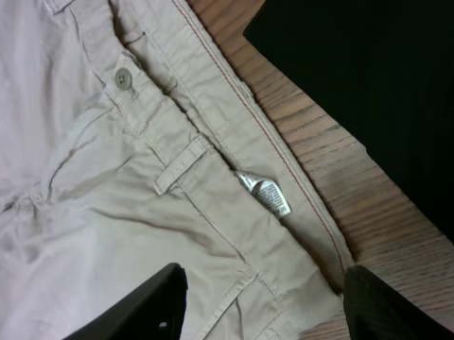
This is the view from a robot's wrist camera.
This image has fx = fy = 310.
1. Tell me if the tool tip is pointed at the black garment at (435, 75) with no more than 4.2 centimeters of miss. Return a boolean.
false
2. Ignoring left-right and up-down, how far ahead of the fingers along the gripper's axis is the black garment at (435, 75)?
0.090 meters ahead.
